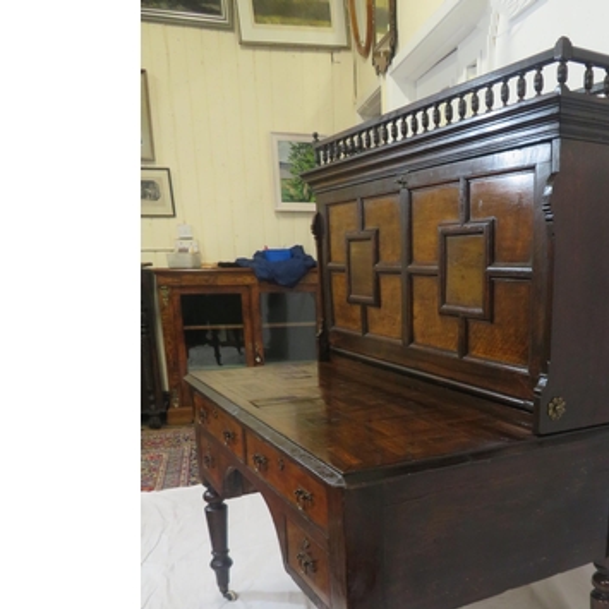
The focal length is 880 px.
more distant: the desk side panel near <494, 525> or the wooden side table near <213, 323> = wooden side table
